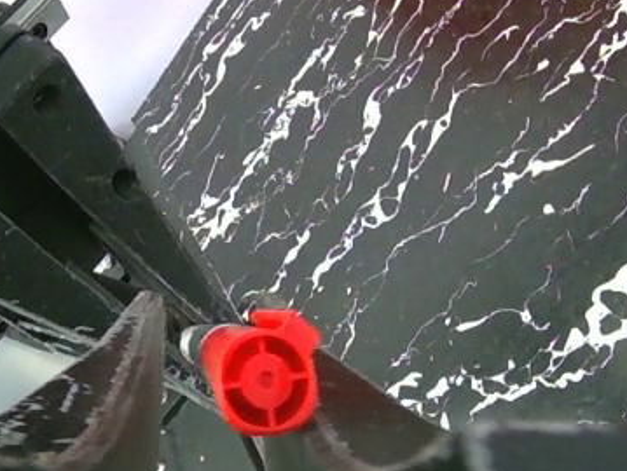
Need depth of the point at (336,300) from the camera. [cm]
around 45.2 centimetres

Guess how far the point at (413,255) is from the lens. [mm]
around 422 millimetres

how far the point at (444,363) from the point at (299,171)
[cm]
around 19.9 centimetres

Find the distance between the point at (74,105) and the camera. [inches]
around 6.2 inches

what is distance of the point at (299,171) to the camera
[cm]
around 52.2 centimetres

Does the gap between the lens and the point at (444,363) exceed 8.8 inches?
yep

